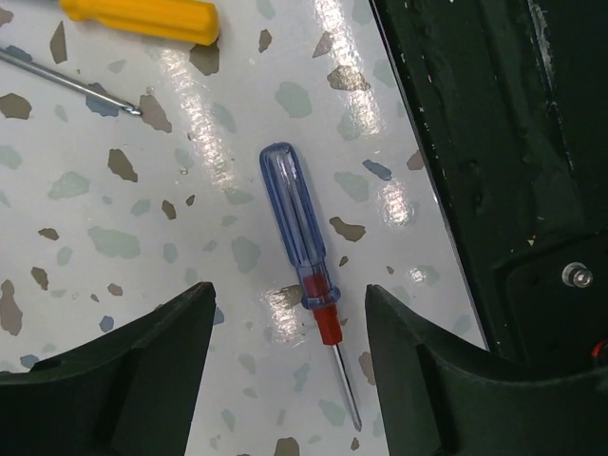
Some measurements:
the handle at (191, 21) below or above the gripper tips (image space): above
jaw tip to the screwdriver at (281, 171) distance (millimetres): 57
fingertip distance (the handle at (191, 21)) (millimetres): 121
